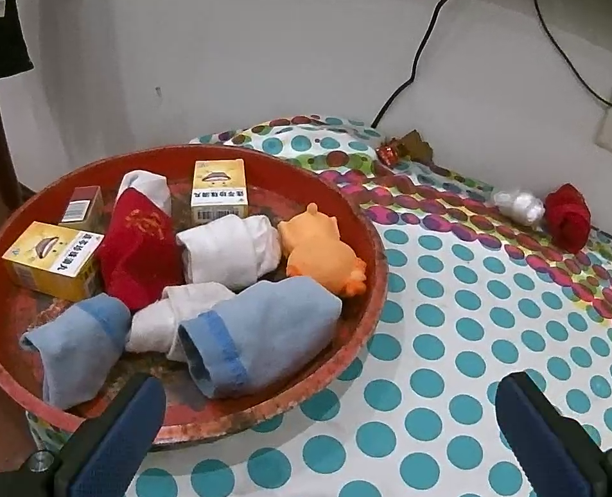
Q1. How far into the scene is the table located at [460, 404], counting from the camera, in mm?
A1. 237

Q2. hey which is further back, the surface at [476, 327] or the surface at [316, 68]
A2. surface at [316, 68]

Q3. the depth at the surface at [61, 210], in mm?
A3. 341

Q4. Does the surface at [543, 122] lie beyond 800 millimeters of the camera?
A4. No.

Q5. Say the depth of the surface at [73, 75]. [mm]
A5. 823

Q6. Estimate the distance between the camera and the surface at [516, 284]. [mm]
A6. 340

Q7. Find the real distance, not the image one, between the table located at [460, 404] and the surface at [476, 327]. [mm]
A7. 78

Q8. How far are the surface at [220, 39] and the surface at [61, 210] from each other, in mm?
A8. 410

